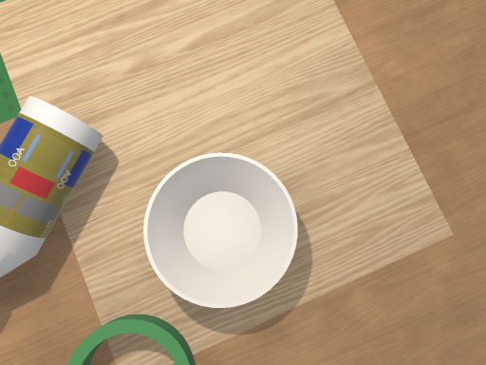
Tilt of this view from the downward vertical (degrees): 9
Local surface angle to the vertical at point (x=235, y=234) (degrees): 90
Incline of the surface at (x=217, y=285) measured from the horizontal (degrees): 53
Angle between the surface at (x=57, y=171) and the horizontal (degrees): 53
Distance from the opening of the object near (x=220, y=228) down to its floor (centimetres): 3.1
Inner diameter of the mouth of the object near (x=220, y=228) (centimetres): 11.1
